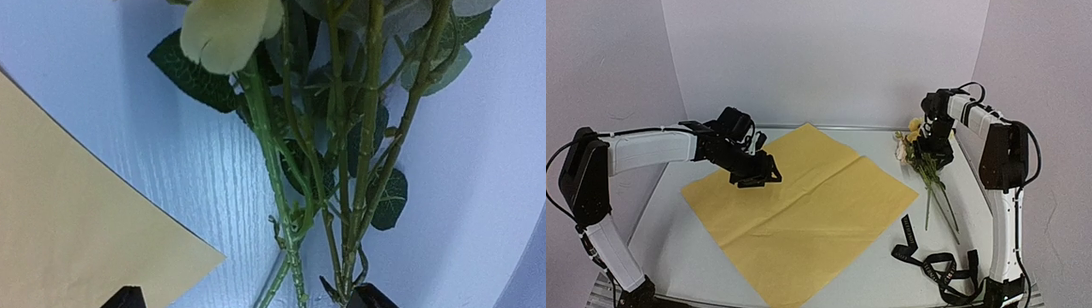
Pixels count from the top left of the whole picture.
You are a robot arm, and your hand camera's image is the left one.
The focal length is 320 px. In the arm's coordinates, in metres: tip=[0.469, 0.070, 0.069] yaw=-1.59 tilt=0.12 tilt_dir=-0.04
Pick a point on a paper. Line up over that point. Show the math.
Paper: pixel (37, 226)
Going straight down, the gripper lands at: (249, 195)
Error right in the picture ~ -0.134 m
Error up in the picture ~ -0.029 m
Picture right, in the arm's axes = (cos(yaw), sin(yaw)) = (cos(-1.59), sin(-1.59)) = (-0.019, -1.000)
Picture up, in the arm's axes = (-sin(yaw), cos(yaw)) = (1.000, -0.019)
Move = error right * picture right + error up * picture up = -0.134 * (-0.019, -1.000) + (-0.029) * (1.000, -0.019) = (-0.026, 0.135) m
Goal = tip + move = (0.469, 0.070) + (-0.026, 0.135) = (0.443, 0.205) m
Distance to move = sqrt((-0.026)**2 + 0.135**2) = 0.137 m
Lined up to begin with (within 0.02 m)? 0.137 >= 0.02, so no
